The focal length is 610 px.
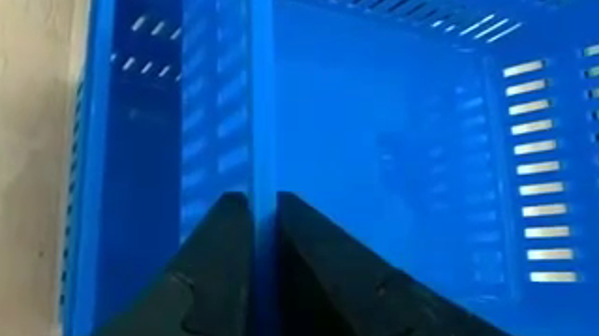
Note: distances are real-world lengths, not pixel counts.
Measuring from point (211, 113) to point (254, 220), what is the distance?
0.04 m

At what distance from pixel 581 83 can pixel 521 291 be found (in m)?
0.07

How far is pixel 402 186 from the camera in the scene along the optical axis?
19.4 cm

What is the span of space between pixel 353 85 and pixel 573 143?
2.96 inches

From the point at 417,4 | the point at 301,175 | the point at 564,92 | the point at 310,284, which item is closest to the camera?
the point at 310,284

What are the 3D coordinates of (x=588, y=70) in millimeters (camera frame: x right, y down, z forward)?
(89, -31, 205)

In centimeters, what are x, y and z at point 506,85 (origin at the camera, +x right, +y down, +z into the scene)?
(7.0, -2.9, 22.3)

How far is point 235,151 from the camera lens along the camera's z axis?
0.10 m

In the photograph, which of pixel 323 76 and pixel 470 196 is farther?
pixel 470 196

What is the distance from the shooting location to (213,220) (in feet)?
0.30

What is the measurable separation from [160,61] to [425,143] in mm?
88

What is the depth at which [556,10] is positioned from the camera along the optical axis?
7.95 inches

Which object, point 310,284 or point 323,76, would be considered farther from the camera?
point 323,76

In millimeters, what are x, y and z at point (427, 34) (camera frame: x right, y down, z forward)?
(41, -44, 207)

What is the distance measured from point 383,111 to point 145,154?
7.6cm

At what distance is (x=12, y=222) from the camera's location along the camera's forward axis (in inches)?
7.40

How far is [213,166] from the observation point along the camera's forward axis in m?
0.12

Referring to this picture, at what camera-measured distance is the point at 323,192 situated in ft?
0.58

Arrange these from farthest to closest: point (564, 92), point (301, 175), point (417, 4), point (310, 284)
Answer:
point (564, 92)
point (417, 4)
point (301, 175)
point (310, 284)

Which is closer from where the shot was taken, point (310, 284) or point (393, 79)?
point (310, 284)

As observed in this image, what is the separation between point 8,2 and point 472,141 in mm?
167

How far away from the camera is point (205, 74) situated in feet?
0.42

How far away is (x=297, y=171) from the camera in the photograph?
0.17 meters
